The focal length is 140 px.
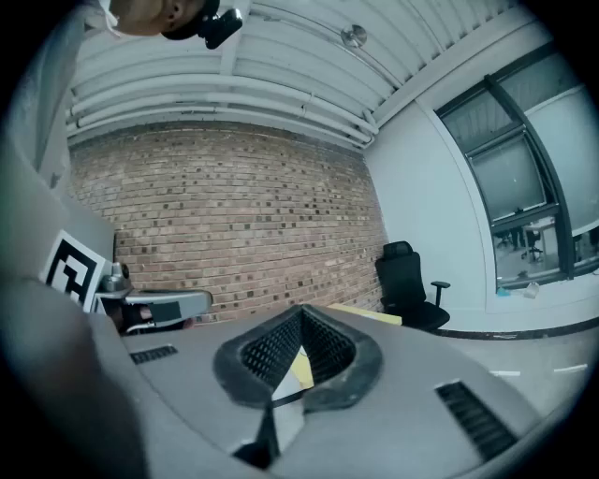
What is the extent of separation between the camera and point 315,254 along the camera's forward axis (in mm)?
1180

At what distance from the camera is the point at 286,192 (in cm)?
119.7

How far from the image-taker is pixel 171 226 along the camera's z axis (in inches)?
29.67

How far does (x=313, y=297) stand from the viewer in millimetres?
1077

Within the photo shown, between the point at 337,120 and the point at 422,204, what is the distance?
141.6cm

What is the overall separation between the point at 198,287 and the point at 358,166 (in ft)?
7.27

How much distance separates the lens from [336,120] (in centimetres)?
143.1

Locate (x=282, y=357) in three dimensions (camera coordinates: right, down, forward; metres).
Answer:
(-0.012, 0.080, 0.073)

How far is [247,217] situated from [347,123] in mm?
1730

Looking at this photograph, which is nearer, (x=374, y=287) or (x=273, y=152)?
(x=273, y=152)

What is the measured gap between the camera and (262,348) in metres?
0.06

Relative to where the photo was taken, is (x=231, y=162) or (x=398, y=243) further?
(x=398, y=243)

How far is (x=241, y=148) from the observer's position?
1.10 meters

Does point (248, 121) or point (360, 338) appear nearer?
point (360, 338)

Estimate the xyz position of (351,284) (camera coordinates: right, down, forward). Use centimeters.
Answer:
(48.3, 48.9, 127.1)

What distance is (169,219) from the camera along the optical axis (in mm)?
755

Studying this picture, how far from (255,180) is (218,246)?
23.72 inches

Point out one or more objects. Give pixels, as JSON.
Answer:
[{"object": "table", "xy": [367, 313]}]
